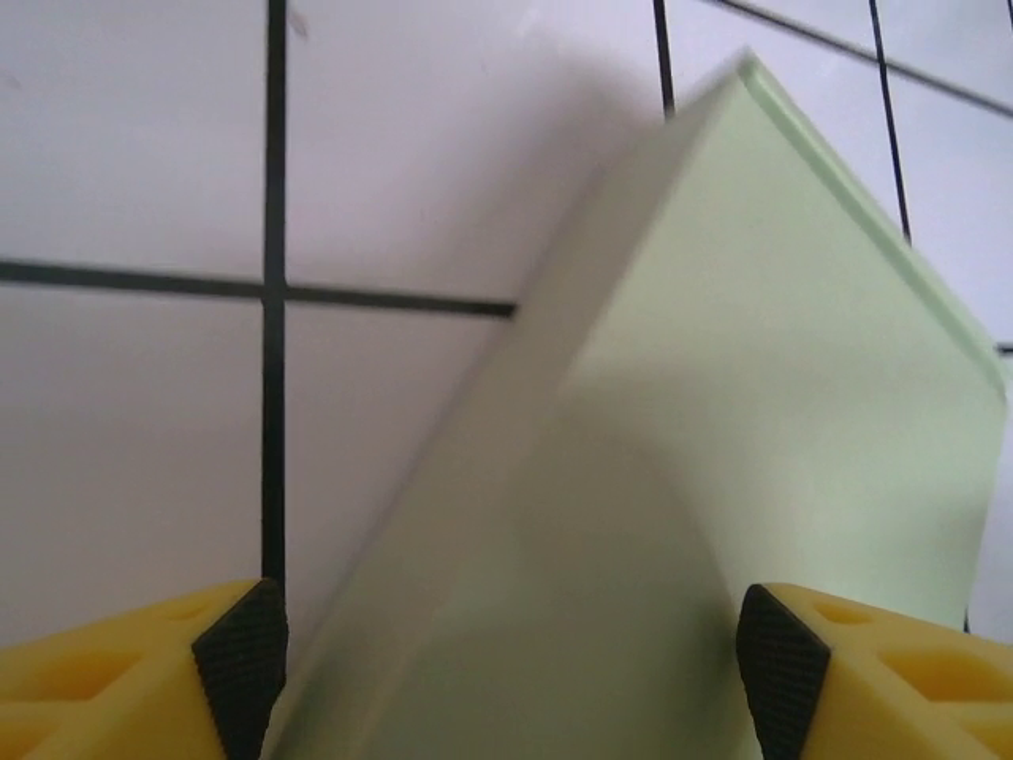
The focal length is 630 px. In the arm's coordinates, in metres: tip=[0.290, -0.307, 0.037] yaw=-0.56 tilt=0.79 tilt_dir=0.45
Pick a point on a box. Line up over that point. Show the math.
Box: pixel (713, 398)
Going straight down, the gripper lands at: (512, 611)
Gap right in the image ≈ 0.038 m
Gap up in the image ≈ 0.034 m
Image right, in the arm's axes = (cos(yaw), sin(yaw)) = (cos(-0.56), sin(-0.56)) = (0.847, -0.531)
Image up, in the arm's axes = (-sin(yaw), cos(yaw)) = (0.531, 0.847)
Move = gap right × image right + gap up × image up = 0.038 × (0.847, -0.531) + 0.034 × (0.531, 0.847) = (0.050, 0.009) m
Goal = tip + move = (0.290, -0.307) + (0.050, 0.009) = (0.340, -0.298) m
Distance to move = √(0.050² + 0.009²) = 0.051 m
Already lined up (within 0.02 m)? 0.051 ≥ 0.02, so no
